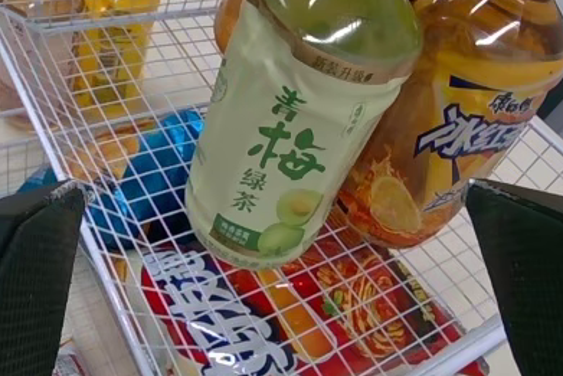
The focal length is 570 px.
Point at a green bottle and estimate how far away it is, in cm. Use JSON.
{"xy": [300, 105], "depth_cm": 17.6}
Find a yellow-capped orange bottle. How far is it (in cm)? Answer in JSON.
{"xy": [471, 114], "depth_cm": 19.8}
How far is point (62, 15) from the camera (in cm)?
33.9
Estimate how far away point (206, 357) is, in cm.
27.2
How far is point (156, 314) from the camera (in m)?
0.29
